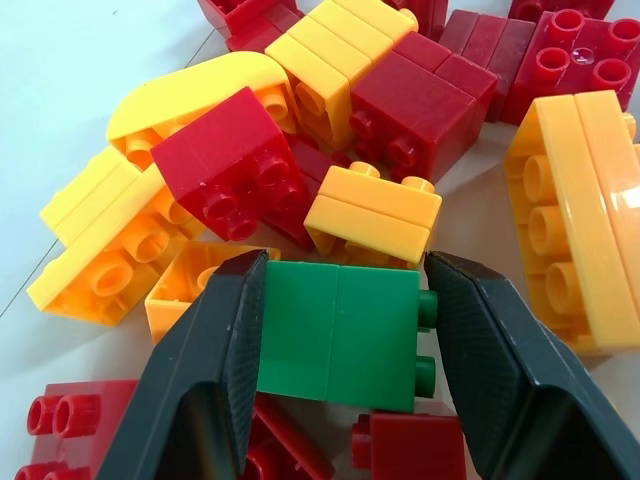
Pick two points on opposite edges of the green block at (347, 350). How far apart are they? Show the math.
Actual span ≈ 3.1 cm
Edge pixels: (343, 403), (354, 267)
Span in pixels = √((354 - 343)² + (403 - 267)²) = 136 px
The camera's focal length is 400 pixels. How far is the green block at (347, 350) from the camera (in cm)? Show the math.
Distance from the camera = focal length · actual span / span in pixels = 400 · 3.1 / 136 = 9.1 cm
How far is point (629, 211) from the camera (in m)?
0.09
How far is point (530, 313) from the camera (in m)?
0.07
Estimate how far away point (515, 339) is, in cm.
6.4
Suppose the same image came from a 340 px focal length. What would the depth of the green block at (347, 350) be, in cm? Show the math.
Distance from the camera = focal length · actual span / span in pixels = 340 · 3.1 / 136 = 7.8 cm
